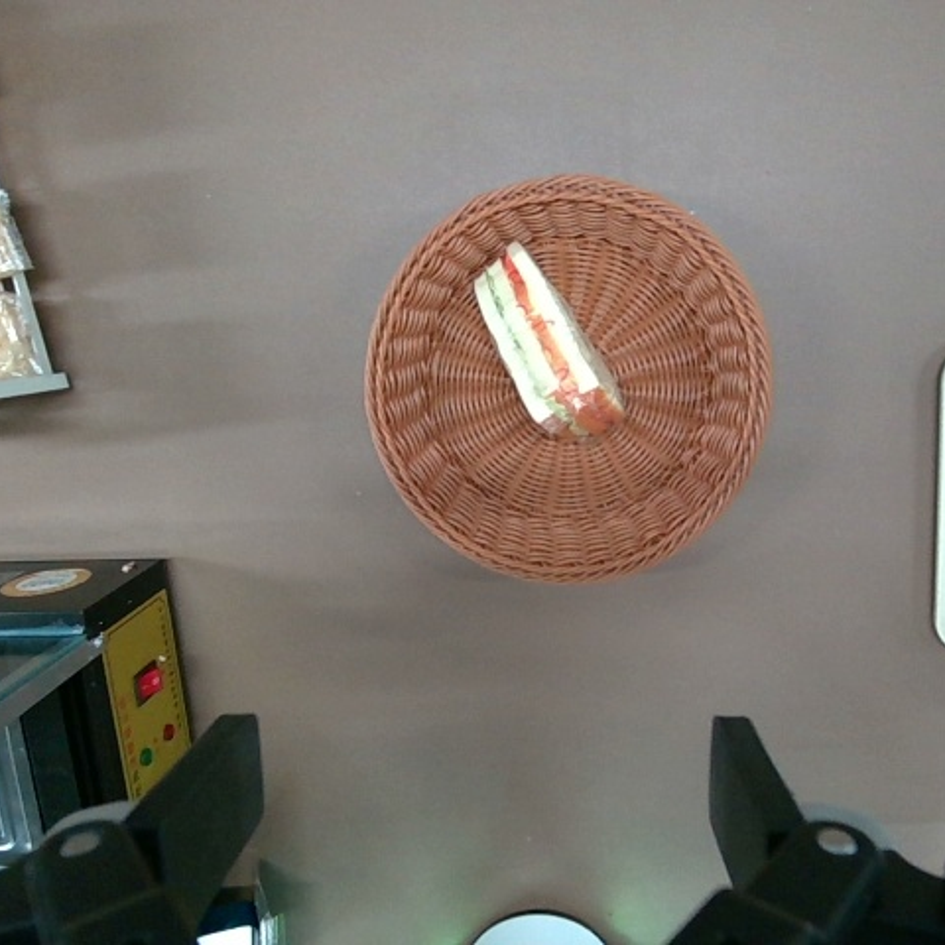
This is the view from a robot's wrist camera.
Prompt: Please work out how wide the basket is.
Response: 29.4 cm

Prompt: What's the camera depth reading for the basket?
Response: 59.7 cm

